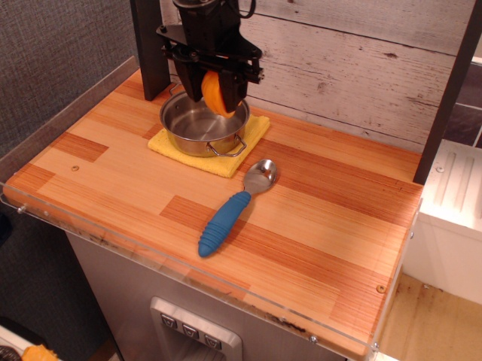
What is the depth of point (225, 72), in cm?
38.6
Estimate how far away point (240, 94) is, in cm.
42.7
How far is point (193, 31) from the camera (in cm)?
37.2
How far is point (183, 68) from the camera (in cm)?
40.9
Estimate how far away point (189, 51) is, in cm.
41.1
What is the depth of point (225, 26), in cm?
38.0
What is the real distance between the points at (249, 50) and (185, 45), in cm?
5.7
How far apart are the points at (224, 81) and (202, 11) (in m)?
0.06
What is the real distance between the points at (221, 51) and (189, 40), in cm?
2.9
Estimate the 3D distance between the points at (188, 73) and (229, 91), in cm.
4.4
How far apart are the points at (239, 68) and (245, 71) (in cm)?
0.6
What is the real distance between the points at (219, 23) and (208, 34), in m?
0.01
